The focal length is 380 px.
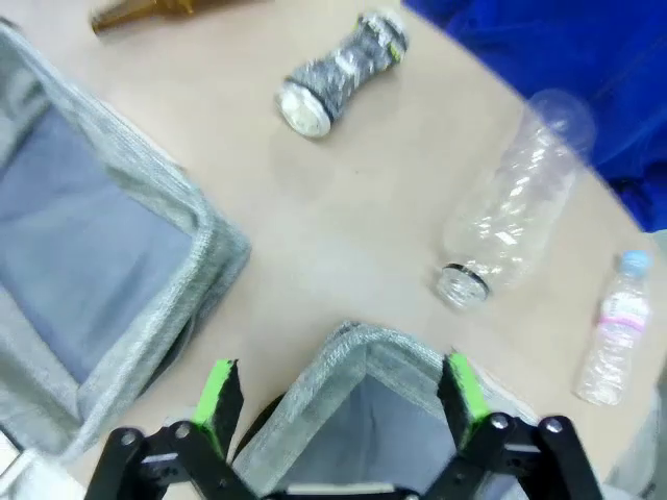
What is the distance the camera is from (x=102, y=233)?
0.913 feet

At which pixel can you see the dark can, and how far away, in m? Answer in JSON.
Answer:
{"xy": [344, 73], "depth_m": 0.287}

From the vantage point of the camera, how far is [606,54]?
280 mm

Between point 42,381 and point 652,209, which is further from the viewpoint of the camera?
point 652,209

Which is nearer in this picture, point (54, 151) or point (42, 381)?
point (42, 381)

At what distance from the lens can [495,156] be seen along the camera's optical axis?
0.349 meters

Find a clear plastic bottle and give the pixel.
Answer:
(511,208)

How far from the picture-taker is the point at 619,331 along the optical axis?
34.1 centimetres

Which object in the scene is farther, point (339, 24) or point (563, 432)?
point (339, 24)

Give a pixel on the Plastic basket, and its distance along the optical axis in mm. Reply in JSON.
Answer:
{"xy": [210, 251], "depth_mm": 198}

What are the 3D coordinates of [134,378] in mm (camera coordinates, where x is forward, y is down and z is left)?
(203, 75, 123)

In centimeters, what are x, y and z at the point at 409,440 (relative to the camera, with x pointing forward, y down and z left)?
(28.7, 15.3, -6.3)

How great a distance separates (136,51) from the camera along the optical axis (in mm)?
310

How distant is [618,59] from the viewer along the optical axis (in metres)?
0.272

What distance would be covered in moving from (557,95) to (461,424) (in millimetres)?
406

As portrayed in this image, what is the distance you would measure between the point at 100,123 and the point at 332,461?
0.979 feet

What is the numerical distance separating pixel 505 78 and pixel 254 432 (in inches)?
17.74

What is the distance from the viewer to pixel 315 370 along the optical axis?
0.211 metres

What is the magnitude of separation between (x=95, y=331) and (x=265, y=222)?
173 mm

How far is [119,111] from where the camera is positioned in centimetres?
30.0
